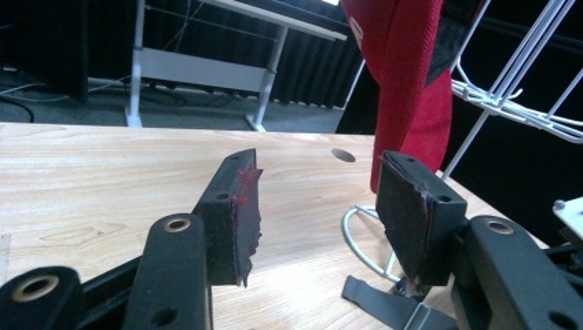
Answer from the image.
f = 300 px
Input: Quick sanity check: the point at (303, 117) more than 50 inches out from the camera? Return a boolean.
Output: True
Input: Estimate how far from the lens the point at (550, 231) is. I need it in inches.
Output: Roughly 40.4 inches.
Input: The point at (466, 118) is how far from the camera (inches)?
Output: Roughly 50.1 inches from the viewpoint.
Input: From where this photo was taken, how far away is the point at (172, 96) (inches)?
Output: 79.0 inches.
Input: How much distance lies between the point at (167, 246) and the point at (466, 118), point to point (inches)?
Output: Straight line: 57.2 inches.
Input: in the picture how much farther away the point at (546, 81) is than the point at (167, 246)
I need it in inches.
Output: Just about 39.1 inches.
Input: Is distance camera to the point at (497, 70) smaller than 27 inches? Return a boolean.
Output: False
